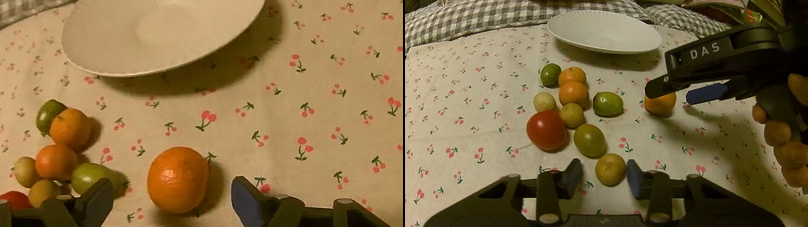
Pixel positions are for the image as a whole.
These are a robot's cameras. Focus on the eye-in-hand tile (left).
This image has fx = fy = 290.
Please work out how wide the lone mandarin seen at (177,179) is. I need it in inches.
1.5 in

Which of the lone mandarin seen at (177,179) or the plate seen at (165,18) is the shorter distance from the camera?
The lone mandarin

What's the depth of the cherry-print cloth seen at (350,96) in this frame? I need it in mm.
200 mm

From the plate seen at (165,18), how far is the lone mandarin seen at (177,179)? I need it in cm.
20.1 cm

